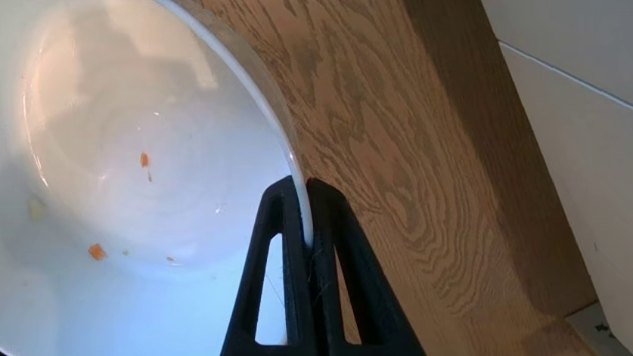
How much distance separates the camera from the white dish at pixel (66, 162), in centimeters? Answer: Its depth is about 18.1 cm.
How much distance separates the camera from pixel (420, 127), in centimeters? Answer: 71.6 cm from the camera.
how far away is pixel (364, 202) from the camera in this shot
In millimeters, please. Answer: It's roughly 756 mm from the lens.
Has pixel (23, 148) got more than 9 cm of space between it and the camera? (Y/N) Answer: Y
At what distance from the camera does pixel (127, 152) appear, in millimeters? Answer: Roughly 180 mm from the viewpoint.
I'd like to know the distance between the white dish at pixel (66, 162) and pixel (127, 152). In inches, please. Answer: Around 1.0 in, point to point.
